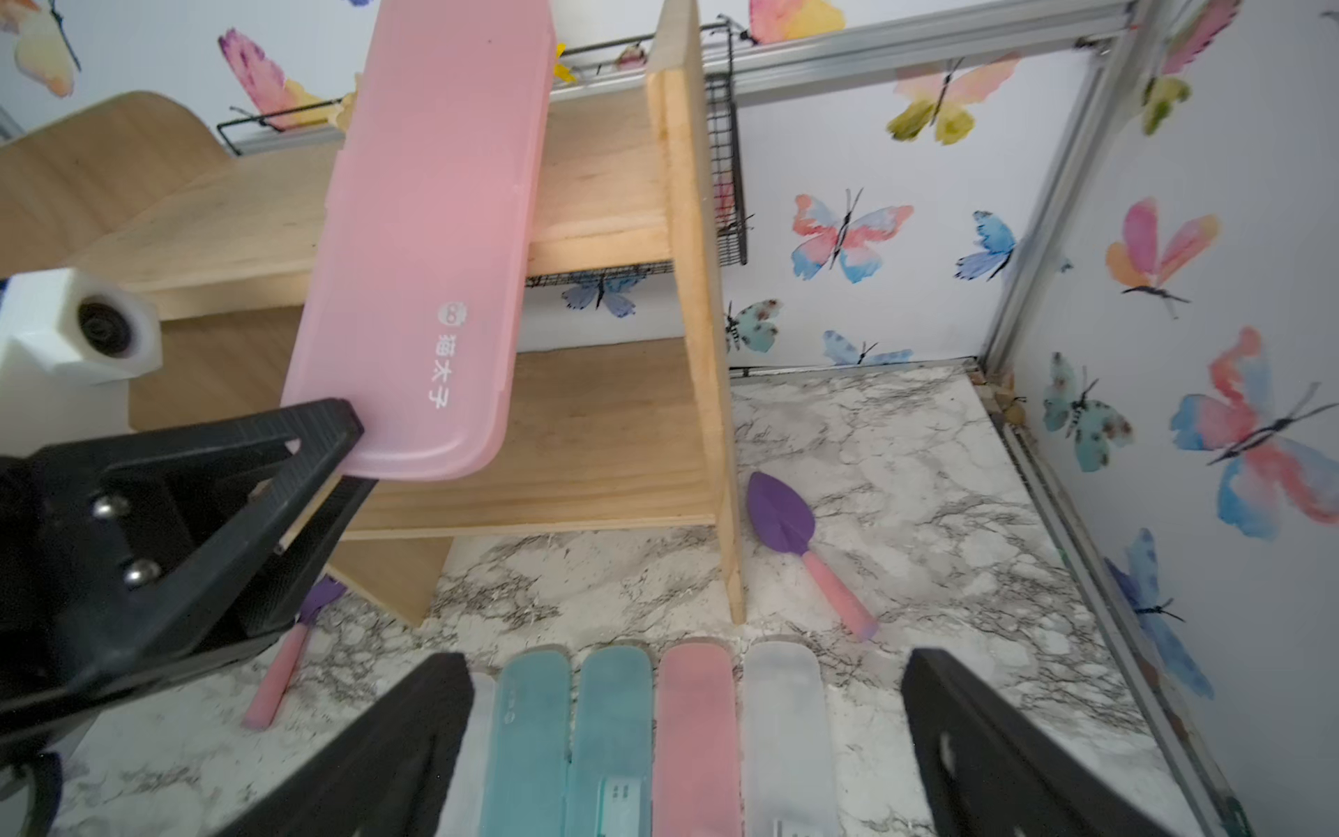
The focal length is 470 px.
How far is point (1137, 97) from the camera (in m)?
0.452
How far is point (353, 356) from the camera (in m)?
0.170
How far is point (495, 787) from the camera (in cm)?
44.6
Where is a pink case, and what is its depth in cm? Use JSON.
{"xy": [406, 335], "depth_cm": 17.1}
